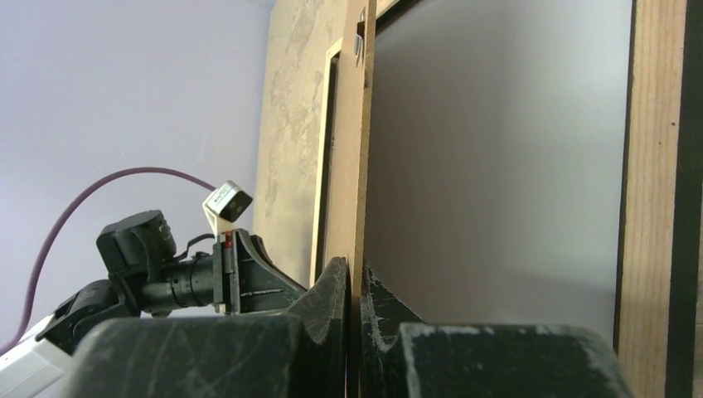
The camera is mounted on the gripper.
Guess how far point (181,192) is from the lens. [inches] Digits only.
29.4
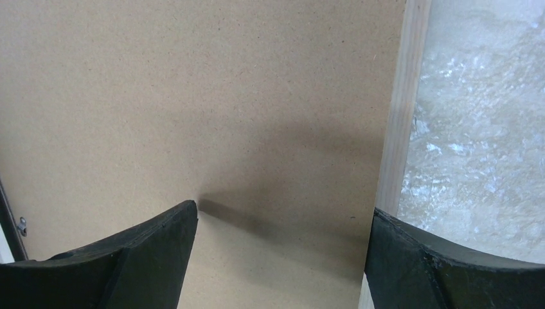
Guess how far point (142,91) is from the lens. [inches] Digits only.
6.3
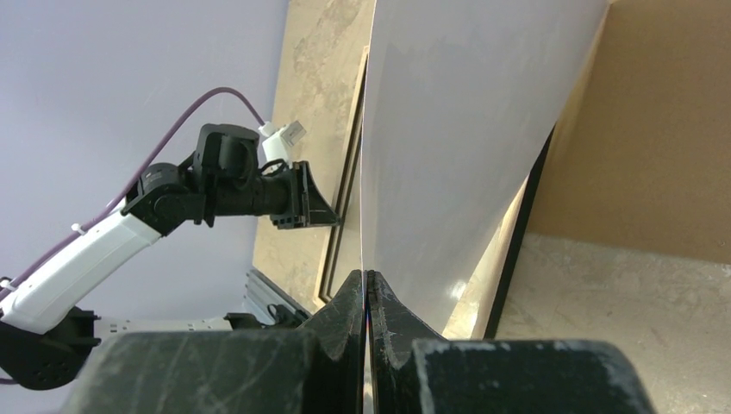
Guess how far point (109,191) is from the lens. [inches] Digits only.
29.4
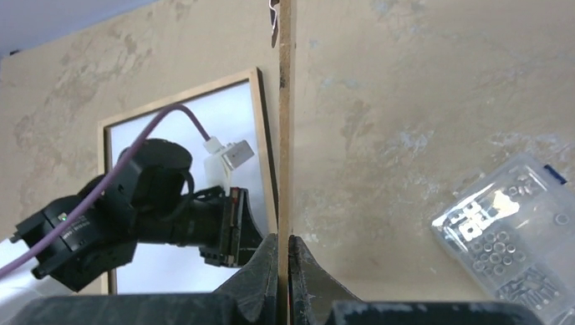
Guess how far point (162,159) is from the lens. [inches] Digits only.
13.7
